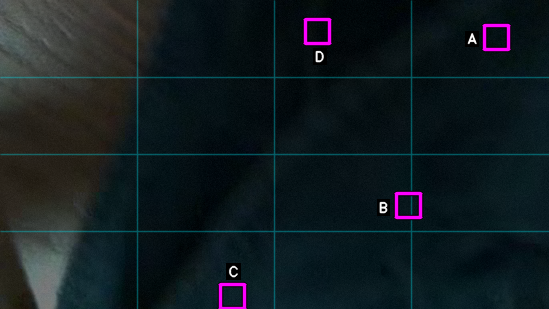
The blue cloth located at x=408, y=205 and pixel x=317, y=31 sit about 45 millimetres from each other.
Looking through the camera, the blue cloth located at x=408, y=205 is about 117 millimetres away.
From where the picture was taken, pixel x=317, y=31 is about 100 millimetres away.
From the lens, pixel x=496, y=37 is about 112 millimetres away.
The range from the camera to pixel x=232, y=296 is 109 millimetres.
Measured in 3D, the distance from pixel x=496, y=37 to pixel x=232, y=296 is 80 millimetres.
